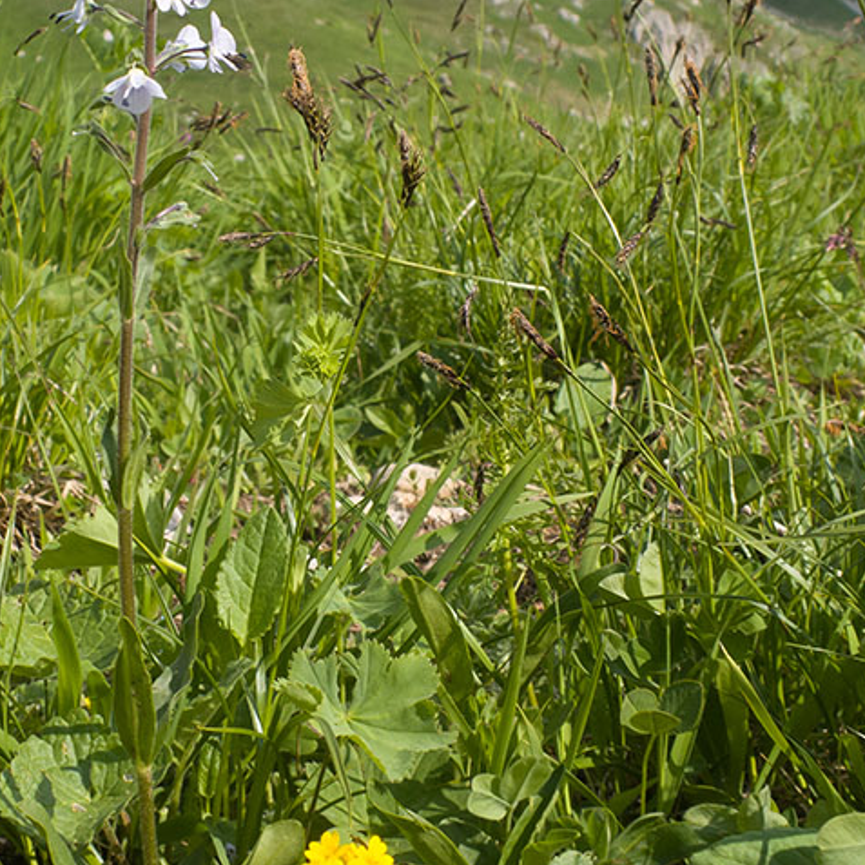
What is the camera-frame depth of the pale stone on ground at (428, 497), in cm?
71.2
